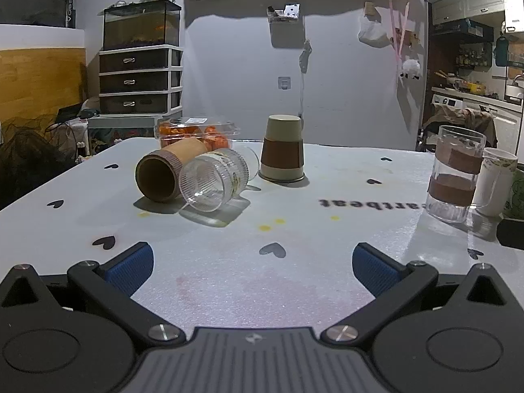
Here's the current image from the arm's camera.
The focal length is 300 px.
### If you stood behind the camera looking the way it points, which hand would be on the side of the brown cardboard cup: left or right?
left

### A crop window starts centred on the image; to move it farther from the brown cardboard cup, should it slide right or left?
right

